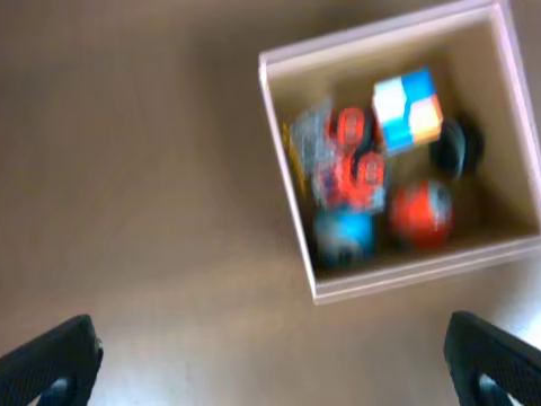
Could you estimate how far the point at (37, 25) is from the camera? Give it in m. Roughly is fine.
0.41 m

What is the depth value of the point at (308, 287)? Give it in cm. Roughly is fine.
39 cm

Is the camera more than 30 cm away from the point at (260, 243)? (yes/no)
Yes

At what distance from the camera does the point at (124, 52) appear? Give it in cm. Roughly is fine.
40 cm

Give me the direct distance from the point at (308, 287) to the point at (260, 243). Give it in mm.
69 mm

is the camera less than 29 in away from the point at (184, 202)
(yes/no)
Yes

